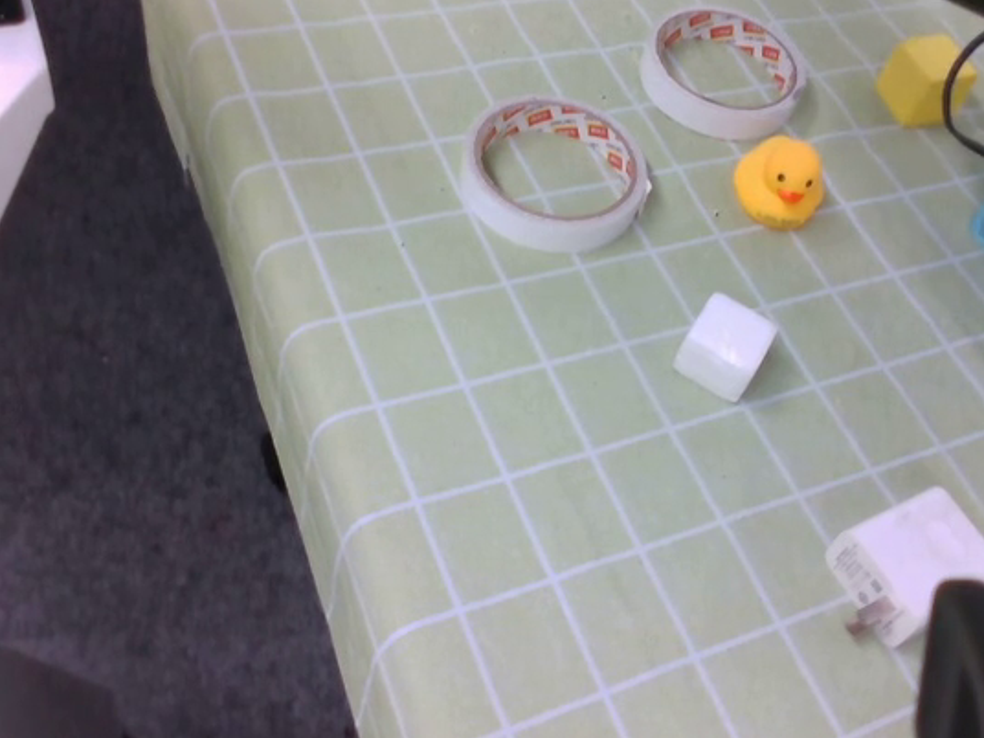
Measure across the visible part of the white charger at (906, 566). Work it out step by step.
Actual span ≈ 6.1 cm
Endpoints: (851, 601), (973, 525)
Span in the image = √((973 - 851)² + (601 - 525)²) = 144 px
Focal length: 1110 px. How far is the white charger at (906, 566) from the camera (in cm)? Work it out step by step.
Depth = focal length · actual span / span in the image = 1110 · 6.1 / 144 = 47.0 cm
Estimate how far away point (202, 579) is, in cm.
121.4
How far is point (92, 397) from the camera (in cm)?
132.1
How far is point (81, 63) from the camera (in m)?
1.63
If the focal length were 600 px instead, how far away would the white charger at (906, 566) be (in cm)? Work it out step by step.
Depth = focal length · actual span / span in the image = 600 · 6.1 / 144 = 25.4 cm
